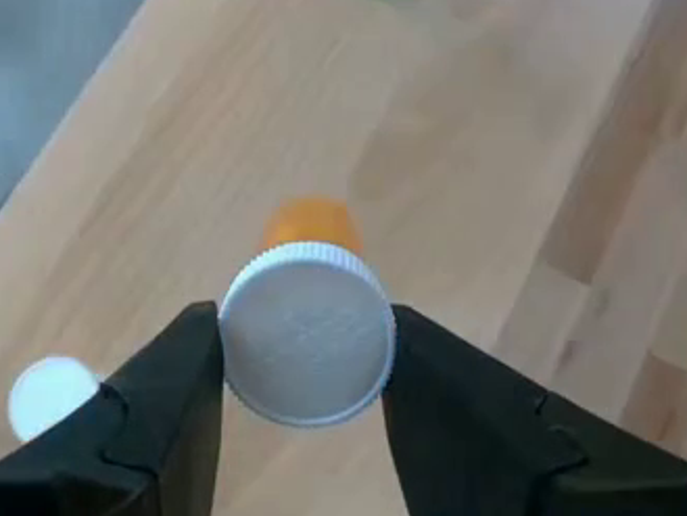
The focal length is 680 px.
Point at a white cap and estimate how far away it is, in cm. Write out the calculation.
Pixel: (303, 312)
Edge pixels: (306, 243), (306, 425)
Apparent size = 425 - 243 = 182 px
Actual size ≈ 2.6 cm
Distance from the camera = focal length · actual size / apparent size = 680 · 2.6 / 182 = 9.7 cm
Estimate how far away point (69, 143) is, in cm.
28.1
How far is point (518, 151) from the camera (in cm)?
27.8
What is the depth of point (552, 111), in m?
0.282
